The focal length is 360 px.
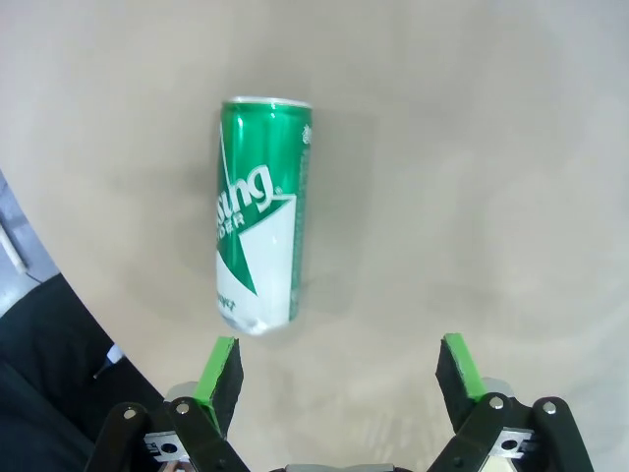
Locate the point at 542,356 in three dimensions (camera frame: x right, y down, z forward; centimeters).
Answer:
(19.6, 9.8, 25.1)

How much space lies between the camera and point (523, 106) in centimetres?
19.8

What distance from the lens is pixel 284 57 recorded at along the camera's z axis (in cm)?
20.5

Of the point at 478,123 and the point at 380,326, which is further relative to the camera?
the point at 380,326

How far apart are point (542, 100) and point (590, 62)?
0.062 metres

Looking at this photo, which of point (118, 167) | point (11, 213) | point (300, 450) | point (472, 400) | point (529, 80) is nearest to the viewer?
point (472, 400)

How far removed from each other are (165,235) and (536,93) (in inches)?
11.10

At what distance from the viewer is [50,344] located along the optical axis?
1.348 feet

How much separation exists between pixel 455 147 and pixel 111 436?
23.0 centimetres

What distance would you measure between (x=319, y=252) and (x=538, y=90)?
0.625ft

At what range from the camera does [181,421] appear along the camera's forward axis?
8.6cm

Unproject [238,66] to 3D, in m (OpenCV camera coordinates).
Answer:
(-0.049, -0.113, 0.208)

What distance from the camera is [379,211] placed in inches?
9.00

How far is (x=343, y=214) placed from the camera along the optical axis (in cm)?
23.2

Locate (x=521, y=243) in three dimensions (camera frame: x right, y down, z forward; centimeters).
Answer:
(14.9, 0.1, 22.6)

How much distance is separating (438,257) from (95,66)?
0.291 metres

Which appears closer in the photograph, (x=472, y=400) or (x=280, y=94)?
(x=472, y=400)

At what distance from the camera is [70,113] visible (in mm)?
224

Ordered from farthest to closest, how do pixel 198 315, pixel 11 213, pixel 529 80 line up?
pixel 11 213 → pixel 198 315 → pixel 529 80

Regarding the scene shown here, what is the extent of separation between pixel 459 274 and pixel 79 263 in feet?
1.006

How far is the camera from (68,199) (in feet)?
0.806

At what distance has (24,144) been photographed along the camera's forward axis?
0.770 ft

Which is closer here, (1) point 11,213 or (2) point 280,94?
(2) point 280,94
